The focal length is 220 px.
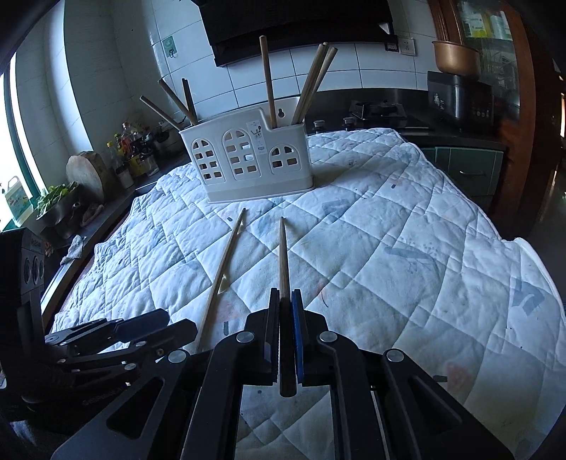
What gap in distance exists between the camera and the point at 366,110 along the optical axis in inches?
27.36

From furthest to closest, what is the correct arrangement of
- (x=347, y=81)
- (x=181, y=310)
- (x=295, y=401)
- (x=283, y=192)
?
(x=347, y=81) > (x=283, y=192) > (x=181, y=310) > (x=295, y=401)

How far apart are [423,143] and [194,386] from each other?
77.6 centimetres

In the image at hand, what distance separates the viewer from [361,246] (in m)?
0.222

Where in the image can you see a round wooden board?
[86,173]

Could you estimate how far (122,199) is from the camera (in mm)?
709

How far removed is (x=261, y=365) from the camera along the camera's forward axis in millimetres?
69

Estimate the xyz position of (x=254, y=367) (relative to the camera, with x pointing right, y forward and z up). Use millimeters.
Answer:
(-10, 69, -45)

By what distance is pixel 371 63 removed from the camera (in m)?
0.751

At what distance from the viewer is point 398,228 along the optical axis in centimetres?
22.9

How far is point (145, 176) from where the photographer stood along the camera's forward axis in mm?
845

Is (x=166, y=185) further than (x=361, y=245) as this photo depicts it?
Yes

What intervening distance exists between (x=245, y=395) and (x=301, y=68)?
119.4 cm

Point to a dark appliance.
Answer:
[460,97]

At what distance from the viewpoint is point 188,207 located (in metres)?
0.392

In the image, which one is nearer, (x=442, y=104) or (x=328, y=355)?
(x=328, y=355)

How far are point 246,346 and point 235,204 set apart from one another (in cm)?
29.5

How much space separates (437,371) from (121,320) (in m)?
0.255

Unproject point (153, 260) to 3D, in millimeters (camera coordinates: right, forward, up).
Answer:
(-192, 285, -30)
